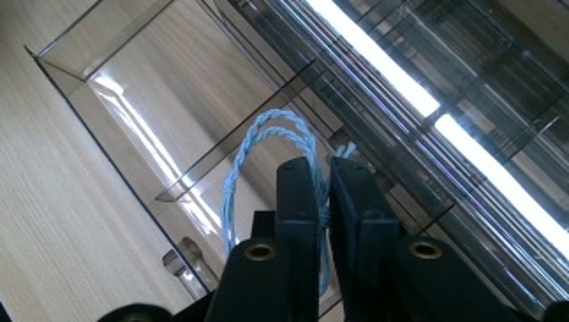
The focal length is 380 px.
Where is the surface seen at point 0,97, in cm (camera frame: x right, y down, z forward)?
(-19.3, -4.3, 26.0)

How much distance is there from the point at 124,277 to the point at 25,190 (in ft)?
0.292

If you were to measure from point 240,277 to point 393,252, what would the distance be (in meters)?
0.028

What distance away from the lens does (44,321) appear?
0.764 feet

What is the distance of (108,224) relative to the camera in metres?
0.238

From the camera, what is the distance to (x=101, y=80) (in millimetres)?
255

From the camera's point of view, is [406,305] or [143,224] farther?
[143,224]

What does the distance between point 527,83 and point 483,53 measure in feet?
0.099

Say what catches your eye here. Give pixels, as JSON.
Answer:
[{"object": "box", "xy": [90, 117]}, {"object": "cord", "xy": [231, 189]}]

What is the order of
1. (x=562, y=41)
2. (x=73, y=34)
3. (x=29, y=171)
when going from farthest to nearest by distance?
(x=29, y=171) → (x=562, y=41) → (x=73, y=34)

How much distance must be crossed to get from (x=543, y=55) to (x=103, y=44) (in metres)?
0.239

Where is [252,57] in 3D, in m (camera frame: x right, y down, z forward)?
(-0.020, -0.066, 0.245)

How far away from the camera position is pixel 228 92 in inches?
9.59

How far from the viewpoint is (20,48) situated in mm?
265

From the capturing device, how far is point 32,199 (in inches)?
9.69

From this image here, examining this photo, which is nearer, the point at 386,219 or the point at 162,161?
the point at 386,219

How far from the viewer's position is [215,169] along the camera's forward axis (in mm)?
235

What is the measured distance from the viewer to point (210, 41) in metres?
0.251
